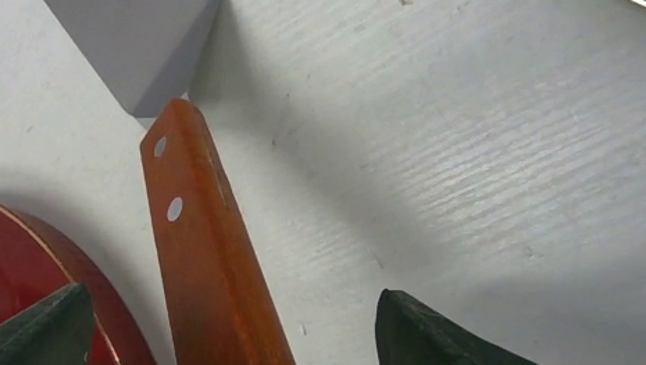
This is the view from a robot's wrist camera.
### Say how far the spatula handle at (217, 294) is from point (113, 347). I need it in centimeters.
12

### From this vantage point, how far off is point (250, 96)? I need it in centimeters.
23

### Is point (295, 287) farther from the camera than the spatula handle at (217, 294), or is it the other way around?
point (295, 287)

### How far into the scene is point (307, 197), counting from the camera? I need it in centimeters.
22

